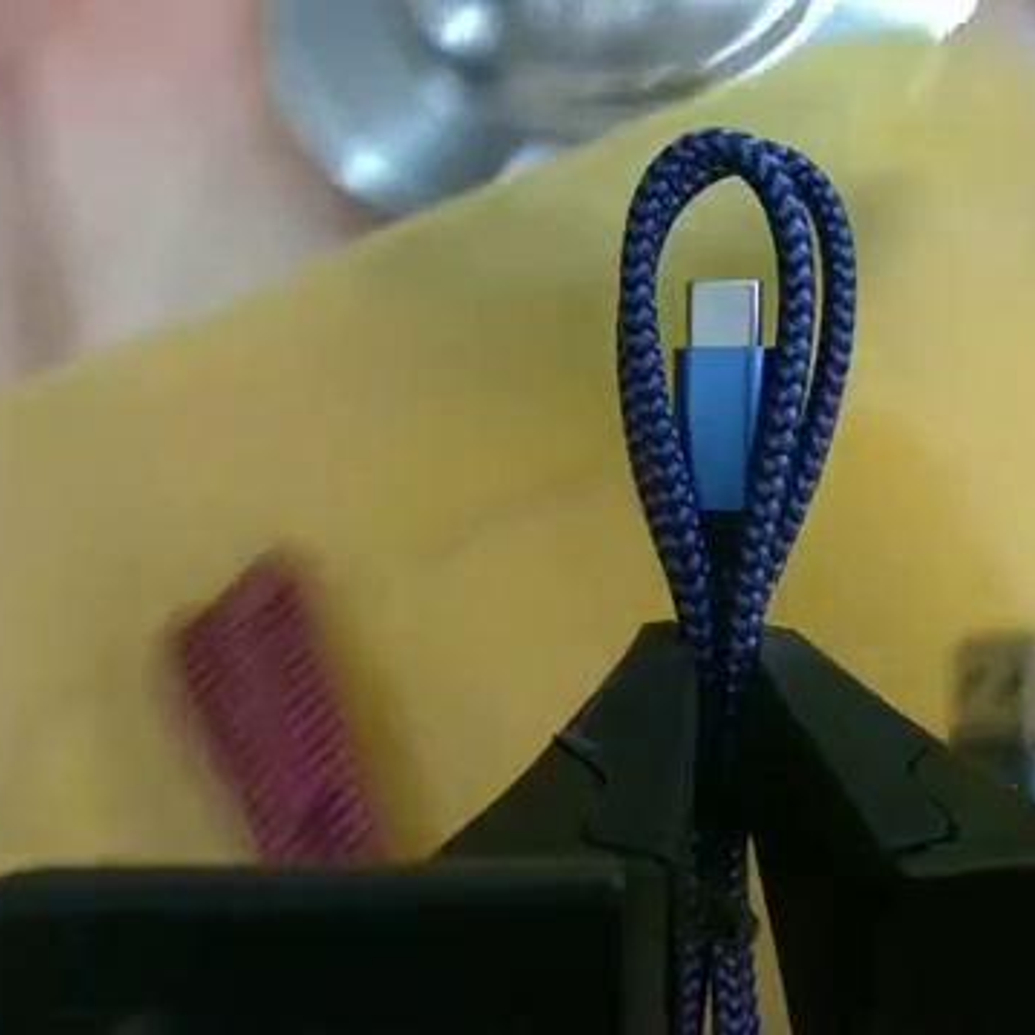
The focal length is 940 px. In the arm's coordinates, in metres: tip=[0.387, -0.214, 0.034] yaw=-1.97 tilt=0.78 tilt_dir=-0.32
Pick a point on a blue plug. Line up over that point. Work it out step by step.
Blue plug: pixel (722, 589)
Spot straight below the gripper: (730, 743)
Gap right in the picture: about 0.000 m
Gap up in the picture: about 0.006 m
Picture right, in the arm's axes = (cos(yaw), sin(yaw)) = (cos(-1.97), sin(-1.97)) = (-0.389, -0.921)
Picture up, in the arm's axes = (-sin(yaw), cos(yaw)) = (0.921, -0.389)
Move = gap right * picture right + gap up * picture up = 0.000 * (-0.389, -0.921) + 0.006 * (0.921, -0.389) = (0.006, -0.002) m
Target = tip + move = (0.387, -0.214) + (0.006, -0.002) = (0.393, -0.216) m
Length of the move = sqrt(0.006^2 + (-0.002)^2) = 0.006 m
Lined up already (within 0.02 m)? 0.006 < 0.02, so yes
